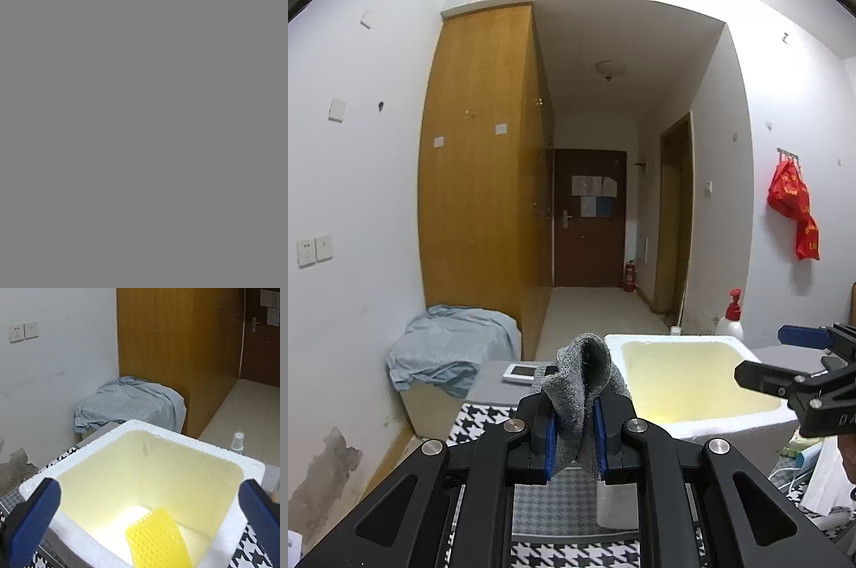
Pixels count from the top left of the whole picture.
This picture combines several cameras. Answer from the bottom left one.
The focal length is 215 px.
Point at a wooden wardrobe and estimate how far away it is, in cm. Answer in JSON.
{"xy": [159, 303], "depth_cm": 125.5}
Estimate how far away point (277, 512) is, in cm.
7.4
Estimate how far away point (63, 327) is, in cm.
109.8
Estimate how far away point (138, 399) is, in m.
1.369
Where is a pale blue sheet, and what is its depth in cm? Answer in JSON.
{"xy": [131, 404], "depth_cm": 130.3}
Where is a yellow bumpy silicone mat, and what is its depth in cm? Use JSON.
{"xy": [159, 544], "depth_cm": 23.8}
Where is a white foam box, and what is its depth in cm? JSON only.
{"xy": [114, 561], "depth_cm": 11.2}
